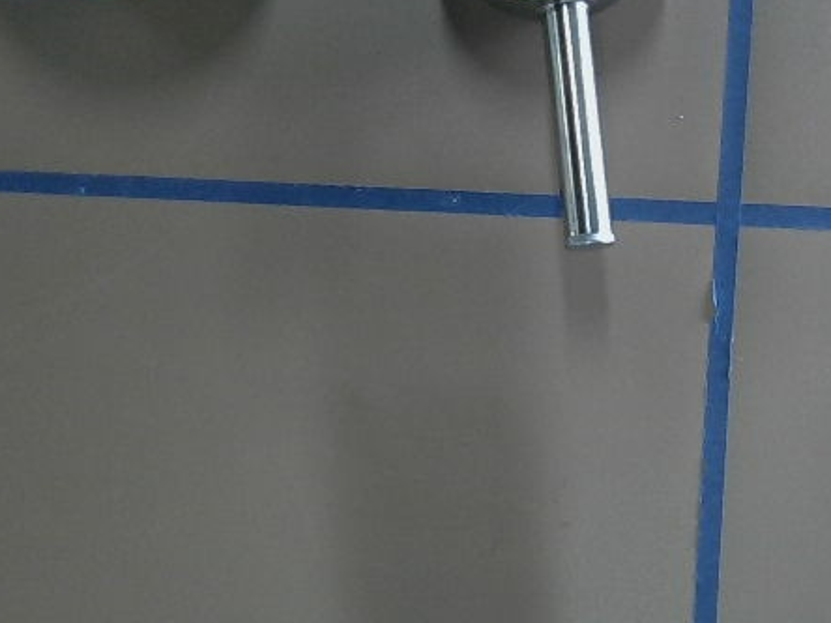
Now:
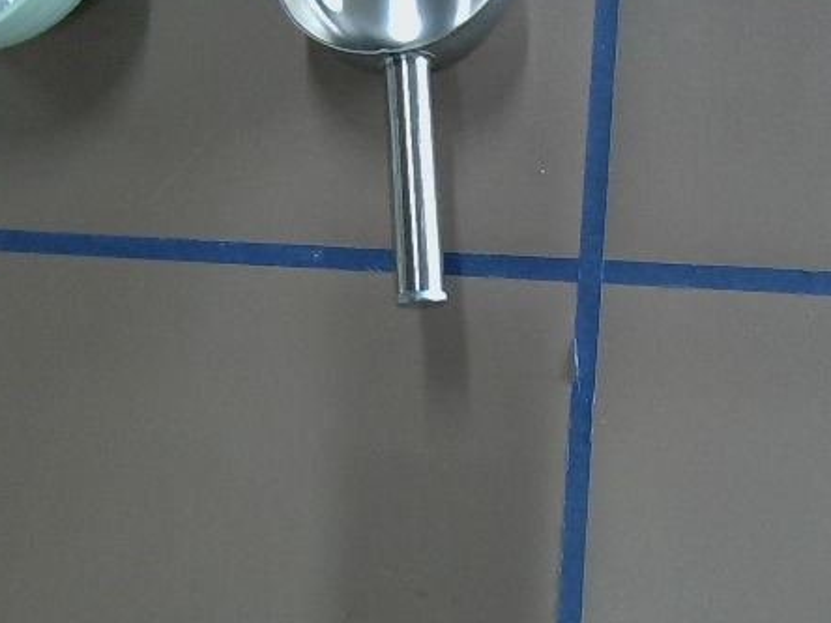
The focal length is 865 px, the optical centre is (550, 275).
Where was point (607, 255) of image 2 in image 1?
[744, 199]
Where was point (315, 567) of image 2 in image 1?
[460, 502]
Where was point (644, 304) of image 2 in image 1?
[781, 246]
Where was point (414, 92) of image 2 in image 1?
[576, 39]
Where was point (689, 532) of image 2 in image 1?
[824, 462]
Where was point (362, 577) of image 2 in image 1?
[506, 510]
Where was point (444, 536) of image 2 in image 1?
[586, 470]
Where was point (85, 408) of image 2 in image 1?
[223, 353]
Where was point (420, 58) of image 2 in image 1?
[580, 4]
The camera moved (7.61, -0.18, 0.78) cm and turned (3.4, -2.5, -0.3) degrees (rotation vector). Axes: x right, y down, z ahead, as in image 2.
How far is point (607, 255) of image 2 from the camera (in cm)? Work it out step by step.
In image 1: (744, 199)
Lens distortion: small
Without the rotation = (744, 199) rotated by (-3.4, 2.5, 0.3) degrees = (784, 251)
Parallax in x = 784 - 607 = 177 px
Pixels from centre = 784 - 550 = 234 px
Depth = (focal length * move right - pixels from centre * move ahead) / parallax = (865 * 7.61 - 234 * 0.78) / 177 = (6582.65 - 182.52) / 177 = 6400.13 / 177 = 36.2 cm
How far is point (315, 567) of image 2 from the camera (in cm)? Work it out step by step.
In image 1: (460, 502)
Lens distortion: small
Without the rotation = (460, 502) rotated by (-3.4, 2.5, 0.3) degrees = (495, 556)
Parallax in x = 495 - 315 = 180 px
Pixels from centre = 495 - 550 = -55 px
Depth = (focal length * move right - pixels from centre * move ahead) / parallax = (865 * 7.61 - (-55) * 0.78) / 180 = (6582.65 - (-42.9)) / 180 = 6625.55 / 180 = 36.8 cm
